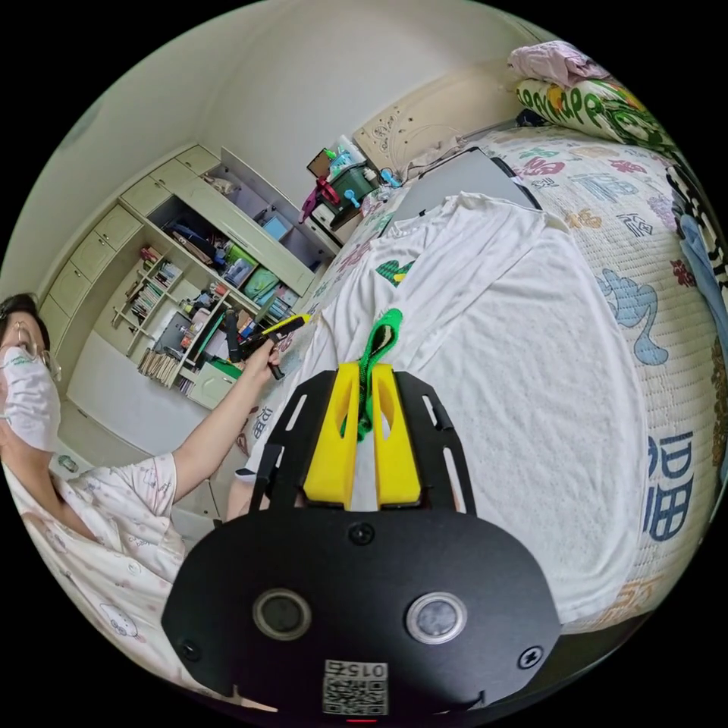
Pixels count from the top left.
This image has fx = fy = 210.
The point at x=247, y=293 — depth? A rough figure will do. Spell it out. Nine feet.
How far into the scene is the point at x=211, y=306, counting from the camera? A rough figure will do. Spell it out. Eight feet.
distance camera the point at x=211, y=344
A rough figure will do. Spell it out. Nine feet.
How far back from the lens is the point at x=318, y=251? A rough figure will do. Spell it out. Twelve feet.
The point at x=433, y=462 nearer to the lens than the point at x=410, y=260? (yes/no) Yes.
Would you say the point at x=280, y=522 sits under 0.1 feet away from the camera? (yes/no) No.
